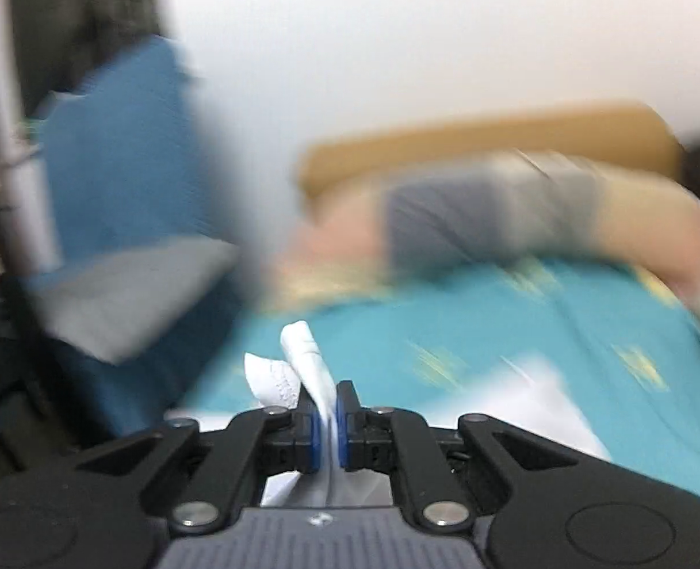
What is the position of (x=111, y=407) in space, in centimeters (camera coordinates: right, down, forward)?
(-43.6, 22.8, 67.4)

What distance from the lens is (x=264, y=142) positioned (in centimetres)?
100.6

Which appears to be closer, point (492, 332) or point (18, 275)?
point (492, 332)

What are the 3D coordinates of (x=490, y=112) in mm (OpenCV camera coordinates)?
(315, -379, 856)

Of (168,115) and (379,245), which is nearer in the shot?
(379,245)

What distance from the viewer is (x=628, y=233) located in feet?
1.564

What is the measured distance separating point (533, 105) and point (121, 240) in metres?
1.042

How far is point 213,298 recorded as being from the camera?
0.903 meters

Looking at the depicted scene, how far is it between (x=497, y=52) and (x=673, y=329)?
0.709 metres

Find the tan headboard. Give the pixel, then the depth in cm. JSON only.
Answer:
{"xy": [488, 133], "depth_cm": 77.7}

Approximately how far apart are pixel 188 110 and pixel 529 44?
0.754 m

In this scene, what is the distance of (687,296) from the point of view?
40.3 centimetres

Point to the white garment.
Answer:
(310, 358)

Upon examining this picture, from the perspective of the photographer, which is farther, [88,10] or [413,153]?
[88,10]

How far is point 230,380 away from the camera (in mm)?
380

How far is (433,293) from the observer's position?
48.6 cm

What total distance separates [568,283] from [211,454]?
1.606ft

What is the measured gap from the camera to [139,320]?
0.622m

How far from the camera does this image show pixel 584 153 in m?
0.729
